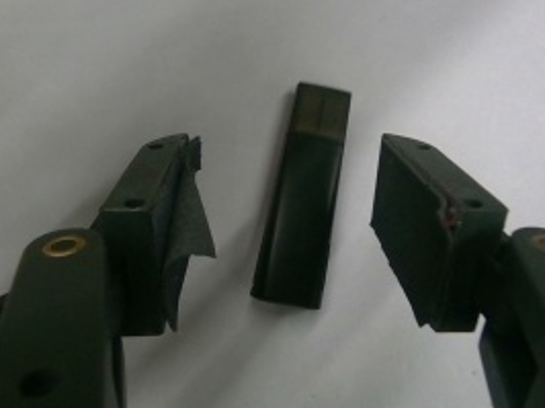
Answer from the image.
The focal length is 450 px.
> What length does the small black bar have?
0.058 m
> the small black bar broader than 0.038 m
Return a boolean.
false
